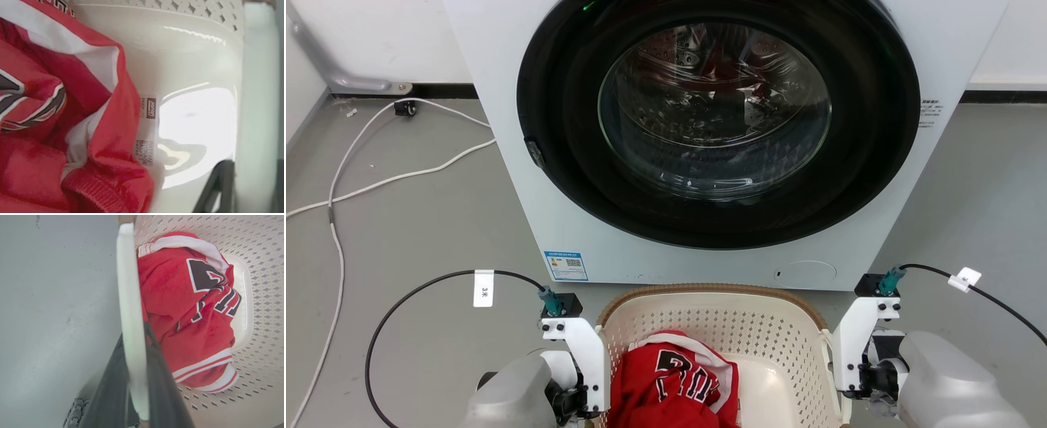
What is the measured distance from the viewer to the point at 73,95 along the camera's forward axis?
256 mm

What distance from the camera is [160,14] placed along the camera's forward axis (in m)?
0.232

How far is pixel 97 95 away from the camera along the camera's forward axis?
24.7 cm

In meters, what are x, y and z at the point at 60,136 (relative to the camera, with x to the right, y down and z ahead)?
(-0.052, 0.020, 0.254)

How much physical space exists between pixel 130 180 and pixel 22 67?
9.3cm

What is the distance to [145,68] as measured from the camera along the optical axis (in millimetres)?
245

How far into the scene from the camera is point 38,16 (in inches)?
9.19

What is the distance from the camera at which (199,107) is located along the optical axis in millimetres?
235

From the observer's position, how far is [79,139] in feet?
0.797

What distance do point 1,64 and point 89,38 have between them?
0.052 metres

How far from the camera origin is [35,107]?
0.746ft

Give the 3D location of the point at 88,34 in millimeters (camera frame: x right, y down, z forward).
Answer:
(-29, -42, 228)

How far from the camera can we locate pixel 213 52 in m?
0.226

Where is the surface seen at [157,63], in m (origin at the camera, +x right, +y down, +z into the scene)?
(0.011, -0.029, 0.243)
